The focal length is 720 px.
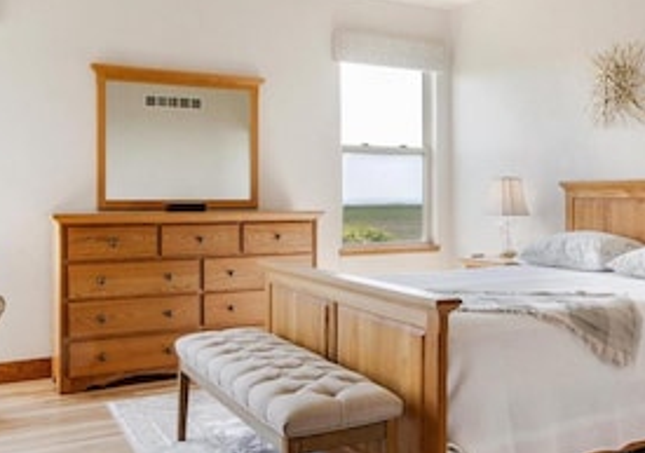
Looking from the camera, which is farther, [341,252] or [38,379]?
[341,252]

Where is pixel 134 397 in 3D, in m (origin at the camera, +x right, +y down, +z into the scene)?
(-1.01, 0.94, 4.20)

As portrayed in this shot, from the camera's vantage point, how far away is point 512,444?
7.95ft

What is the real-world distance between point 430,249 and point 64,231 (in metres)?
2.85

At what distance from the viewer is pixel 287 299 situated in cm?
345

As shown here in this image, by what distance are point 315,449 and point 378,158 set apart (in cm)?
379

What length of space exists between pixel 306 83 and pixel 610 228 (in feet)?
8.11

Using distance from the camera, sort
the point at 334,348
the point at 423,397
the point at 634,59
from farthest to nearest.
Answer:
1. the point at 634,59
2. the point at 334,348
3. the point at 423,397

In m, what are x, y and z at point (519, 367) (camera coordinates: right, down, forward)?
(0.70, 0.49, 2.45)

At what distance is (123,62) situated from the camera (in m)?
4.89

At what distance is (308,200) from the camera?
17.9 ft

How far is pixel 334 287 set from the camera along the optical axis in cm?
291

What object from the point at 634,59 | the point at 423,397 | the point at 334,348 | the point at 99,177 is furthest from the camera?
the point at 99,177

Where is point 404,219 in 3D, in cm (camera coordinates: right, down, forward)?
(71, -6, 594)

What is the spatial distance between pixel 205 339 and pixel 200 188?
208cm

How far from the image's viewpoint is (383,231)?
19.2 feet

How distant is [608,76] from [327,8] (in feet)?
7.25

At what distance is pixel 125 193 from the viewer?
492 cm

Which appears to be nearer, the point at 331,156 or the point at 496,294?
the point at 496,294

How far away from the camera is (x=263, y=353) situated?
290cm

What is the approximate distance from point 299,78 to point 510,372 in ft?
11.3

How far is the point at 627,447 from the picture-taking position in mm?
2718

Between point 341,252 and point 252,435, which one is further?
point 341,252
